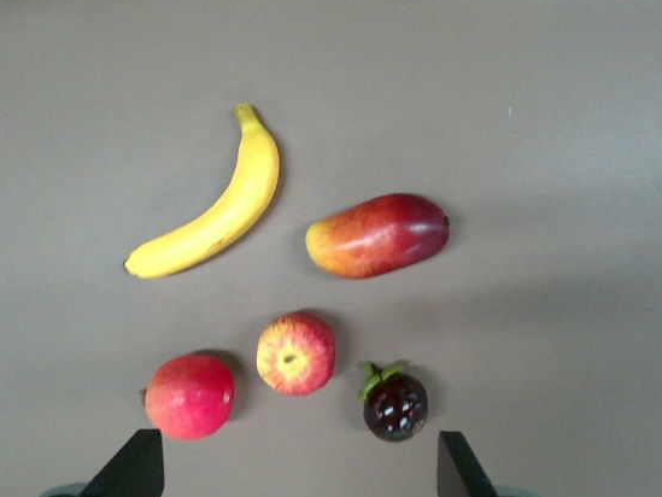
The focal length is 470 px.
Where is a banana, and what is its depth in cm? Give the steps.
Position in the image: (200, 238)
Edges: (167, 275), (268, 132)
Size in pixels = √((268 - 167)² + (275 - 132)²) = 175 px
True size ≈ 16.0 cm
Depth = focal length × true size / size in pixels = 470 × 16.0 / 175 = 43.0 cm
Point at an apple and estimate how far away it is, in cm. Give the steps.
Position in the image: (297, 351)
Edges: (296, 311), (296, 395)
Size in pixels = 395 - 311 = 84 px
True size ≈ 7.1 cm
Depth = focal length × true size / size in pixels = 470 × 7.1 / 84 = 39.7 cm
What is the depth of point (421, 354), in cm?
44.4
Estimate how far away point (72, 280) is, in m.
0.474
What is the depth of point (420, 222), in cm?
37.9
